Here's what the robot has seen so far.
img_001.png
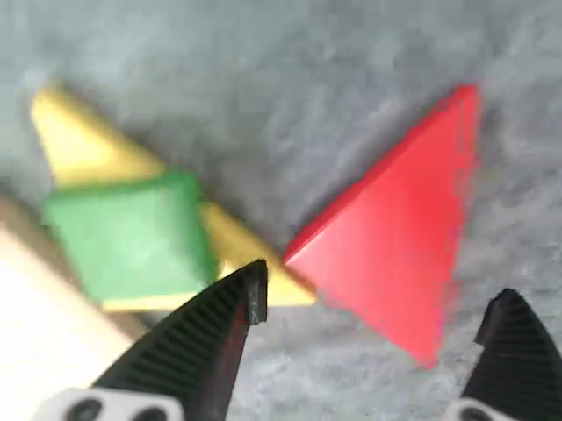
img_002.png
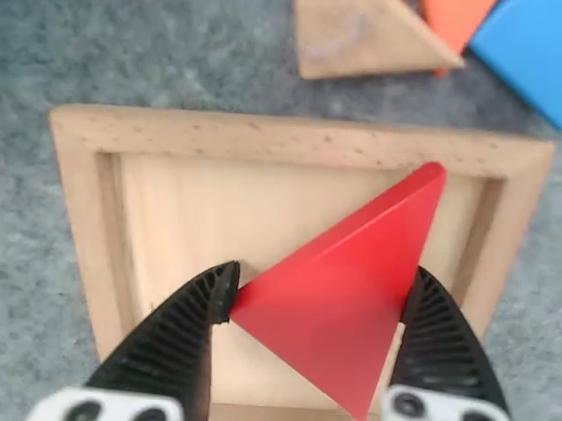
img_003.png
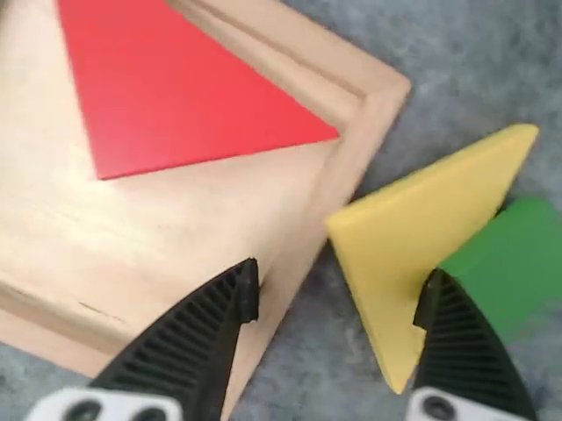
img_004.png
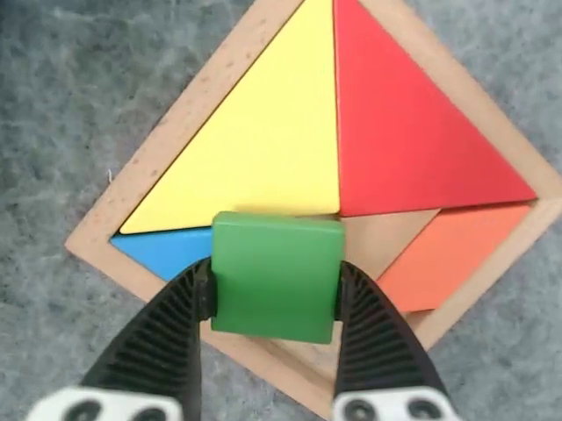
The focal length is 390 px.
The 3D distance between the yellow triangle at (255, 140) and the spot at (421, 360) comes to 8 centimeters.
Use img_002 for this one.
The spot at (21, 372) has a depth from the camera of 15 centimeters.
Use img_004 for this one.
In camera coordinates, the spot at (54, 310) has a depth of 13 centimeters.
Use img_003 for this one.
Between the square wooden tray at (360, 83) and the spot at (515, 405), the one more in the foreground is the spot at (515, 405).
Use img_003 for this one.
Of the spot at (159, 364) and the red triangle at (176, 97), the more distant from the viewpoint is the red triangle at (176, 97).
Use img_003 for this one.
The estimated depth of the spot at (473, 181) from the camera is 12 centimeters.
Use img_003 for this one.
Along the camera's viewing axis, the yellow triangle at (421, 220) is 11 centimeters out.
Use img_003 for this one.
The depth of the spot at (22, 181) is 12 centimeters.
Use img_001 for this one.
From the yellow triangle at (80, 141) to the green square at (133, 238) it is 3 centimeters.
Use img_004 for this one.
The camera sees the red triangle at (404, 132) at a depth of 12 centimeters.
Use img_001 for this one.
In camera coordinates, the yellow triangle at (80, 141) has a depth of 10 centimeters.
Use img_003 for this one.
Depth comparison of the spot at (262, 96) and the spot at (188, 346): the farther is the spot at (262, 96).
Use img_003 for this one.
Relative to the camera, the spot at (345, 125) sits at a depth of 12 centimeters.
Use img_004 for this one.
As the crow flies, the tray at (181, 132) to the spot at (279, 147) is 3 centimeters.
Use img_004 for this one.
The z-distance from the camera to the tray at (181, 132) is 12 centimeters.
